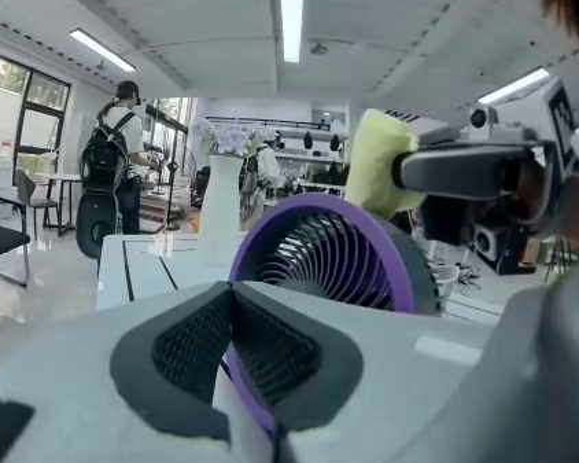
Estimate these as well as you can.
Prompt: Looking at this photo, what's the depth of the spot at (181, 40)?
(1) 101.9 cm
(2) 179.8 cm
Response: 2

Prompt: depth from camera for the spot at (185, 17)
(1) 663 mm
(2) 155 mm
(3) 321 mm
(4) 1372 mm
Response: 4

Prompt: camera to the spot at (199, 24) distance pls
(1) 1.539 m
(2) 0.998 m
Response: 1

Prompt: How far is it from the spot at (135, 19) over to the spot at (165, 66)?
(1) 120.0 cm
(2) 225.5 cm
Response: 1

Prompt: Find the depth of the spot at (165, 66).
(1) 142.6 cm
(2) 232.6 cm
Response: 2

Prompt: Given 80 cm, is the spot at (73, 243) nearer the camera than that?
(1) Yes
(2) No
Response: 2

